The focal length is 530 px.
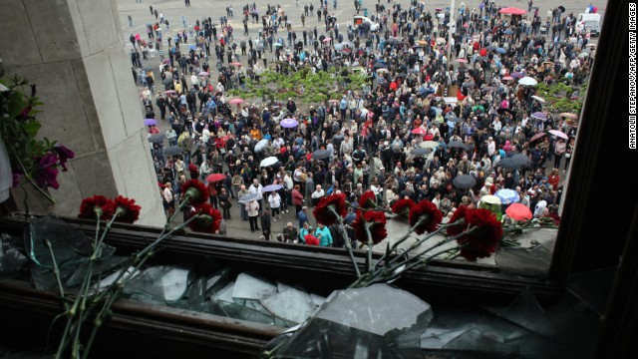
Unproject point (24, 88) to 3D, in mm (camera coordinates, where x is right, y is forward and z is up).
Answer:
(-4322, 7727, 1338)

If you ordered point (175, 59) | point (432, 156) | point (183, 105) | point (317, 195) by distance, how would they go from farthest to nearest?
point (175, 59) > point (183, 105) > point (432, 156) > point (317, 195)

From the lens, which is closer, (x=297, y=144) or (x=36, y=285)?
(x=36, y=285)

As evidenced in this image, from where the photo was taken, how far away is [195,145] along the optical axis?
2467 centimetres

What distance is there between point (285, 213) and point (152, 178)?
9.17 m

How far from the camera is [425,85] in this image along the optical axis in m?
29.5

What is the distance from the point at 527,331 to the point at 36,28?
24.6ft

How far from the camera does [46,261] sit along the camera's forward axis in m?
3.64

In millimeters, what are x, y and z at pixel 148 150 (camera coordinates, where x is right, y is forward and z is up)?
(-3140, 9672, 540)

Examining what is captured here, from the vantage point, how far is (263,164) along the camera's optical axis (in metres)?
19.5

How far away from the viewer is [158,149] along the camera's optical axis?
23.1 metres

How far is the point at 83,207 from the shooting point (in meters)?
4.23

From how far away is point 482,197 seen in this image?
48.6 ft

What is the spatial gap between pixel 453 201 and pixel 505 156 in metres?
4.13

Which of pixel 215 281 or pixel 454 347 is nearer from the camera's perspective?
pixel 454 347

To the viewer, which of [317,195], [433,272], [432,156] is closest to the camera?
[433,272]

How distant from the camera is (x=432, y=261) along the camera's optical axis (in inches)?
129

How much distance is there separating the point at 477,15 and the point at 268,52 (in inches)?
747

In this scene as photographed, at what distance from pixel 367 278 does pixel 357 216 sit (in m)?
0.80

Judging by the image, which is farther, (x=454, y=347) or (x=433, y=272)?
(x=433, y=272)

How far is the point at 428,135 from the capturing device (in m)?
21.8

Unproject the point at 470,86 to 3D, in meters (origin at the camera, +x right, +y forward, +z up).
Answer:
(8.29, 28.92, 5.12)

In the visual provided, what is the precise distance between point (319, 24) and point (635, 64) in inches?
1994
